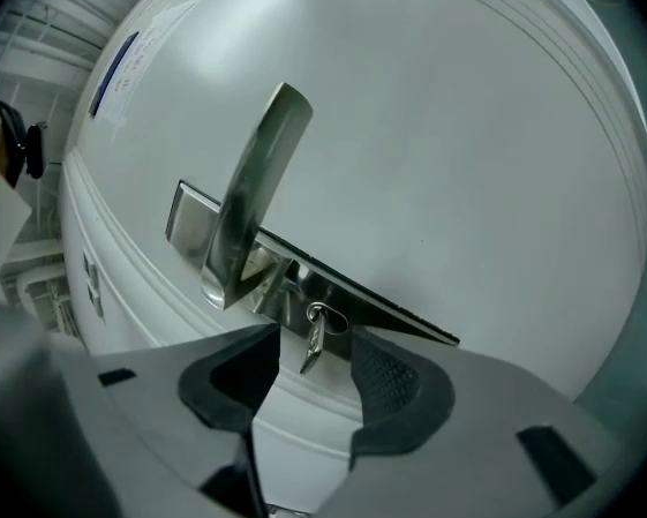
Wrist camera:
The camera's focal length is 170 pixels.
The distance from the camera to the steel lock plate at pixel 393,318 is 13.4cm.
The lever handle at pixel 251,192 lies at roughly 7.5cm from the camera.
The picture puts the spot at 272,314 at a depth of 15.2cm.
